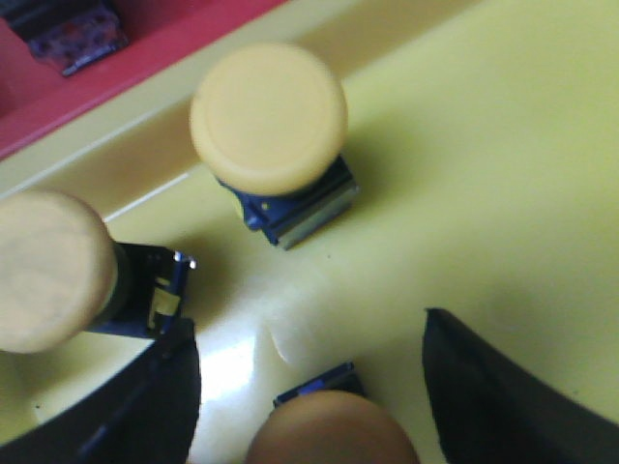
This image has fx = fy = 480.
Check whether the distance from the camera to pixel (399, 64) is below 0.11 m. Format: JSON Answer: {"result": false}
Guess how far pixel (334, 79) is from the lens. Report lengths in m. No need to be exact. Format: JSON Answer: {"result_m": 0.12}
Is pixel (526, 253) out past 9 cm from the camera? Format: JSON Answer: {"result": true}
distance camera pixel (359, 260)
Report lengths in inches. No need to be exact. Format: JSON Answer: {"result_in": 7}
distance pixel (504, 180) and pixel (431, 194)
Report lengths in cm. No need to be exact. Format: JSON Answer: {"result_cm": 3}
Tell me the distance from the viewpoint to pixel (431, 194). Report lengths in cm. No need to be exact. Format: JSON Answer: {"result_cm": 19}
